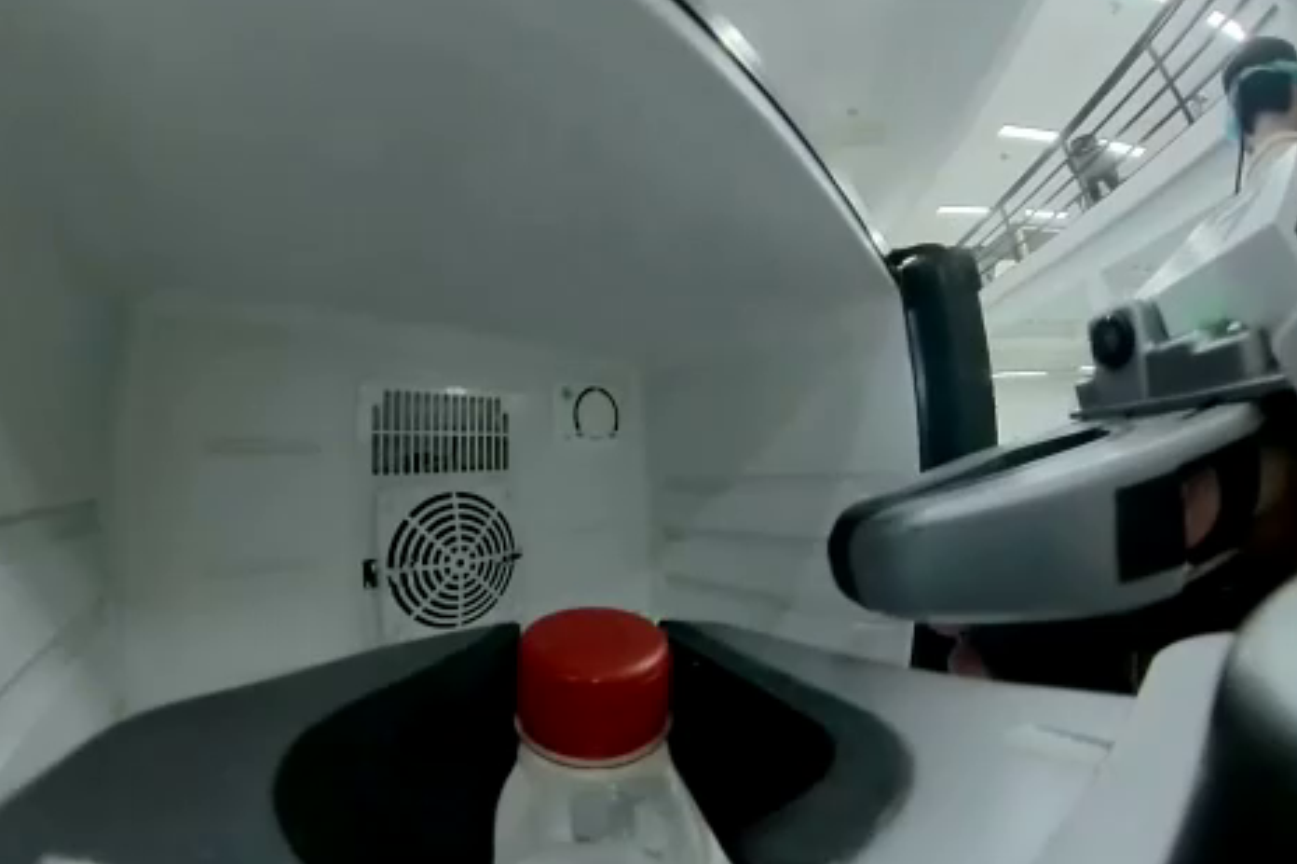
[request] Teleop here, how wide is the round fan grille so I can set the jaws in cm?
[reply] roughly 7.9 centimetres
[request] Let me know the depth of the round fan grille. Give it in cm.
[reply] Around 22.5 centimetres.
